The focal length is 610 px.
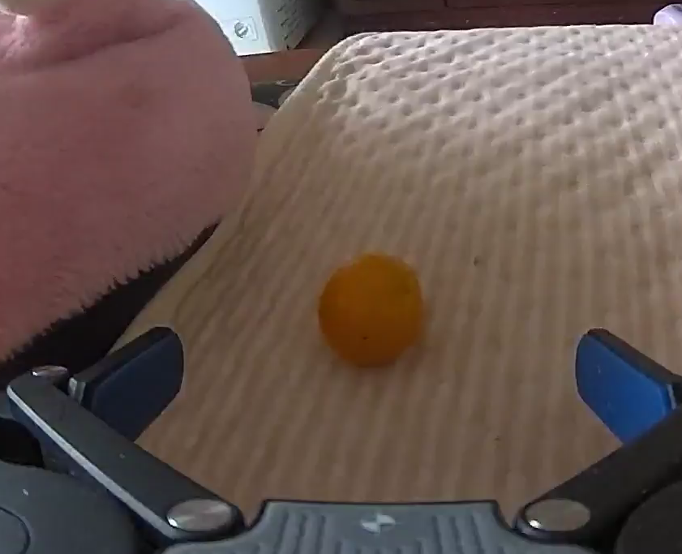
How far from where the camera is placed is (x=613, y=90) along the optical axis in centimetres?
30.2

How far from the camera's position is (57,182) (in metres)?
0.184

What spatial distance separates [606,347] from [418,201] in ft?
0.478

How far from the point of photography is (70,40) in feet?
0.623

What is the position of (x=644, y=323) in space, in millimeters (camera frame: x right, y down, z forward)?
(99, 18, 182)

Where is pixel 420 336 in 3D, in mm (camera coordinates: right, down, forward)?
(26, 20, 199)

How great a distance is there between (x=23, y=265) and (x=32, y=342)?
0.083ft

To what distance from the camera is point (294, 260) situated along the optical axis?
24.0cm

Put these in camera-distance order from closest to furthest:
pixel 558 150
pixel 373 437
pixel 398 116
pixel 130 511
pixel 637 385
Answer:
1. pixel 130 511
2. pixel 637 385
3. pixel 373 437
4. pixel 558 150
5. pixel 398 116

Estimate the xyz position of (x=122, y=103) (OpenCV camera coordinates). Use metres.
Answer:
(-0.078, -0.059, 0.199)

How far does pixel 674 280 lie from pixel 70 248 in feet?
0.685

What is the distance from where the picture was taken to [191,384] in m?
0.198

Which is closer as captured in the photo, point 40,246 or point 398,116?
point 40,246

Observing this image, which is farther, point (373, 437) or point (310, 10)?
point (310, 10)

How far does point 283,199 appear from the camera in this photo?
0.895ft

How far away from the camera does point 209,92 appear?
0.236m

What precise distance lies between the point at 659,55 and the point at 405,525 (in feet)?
1.198

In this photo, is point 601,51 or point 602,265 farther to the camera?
point 601,51

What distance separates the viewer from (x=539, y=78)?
325 mm

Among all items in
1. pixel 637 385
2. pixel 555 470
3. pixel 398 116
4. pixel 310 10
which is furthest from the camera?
pixel 310 10

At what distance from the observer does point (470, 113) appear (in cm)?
30.9

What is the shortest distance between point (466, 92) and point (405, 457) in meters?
0.231

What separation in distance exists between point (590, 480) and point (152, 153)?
18.5cm
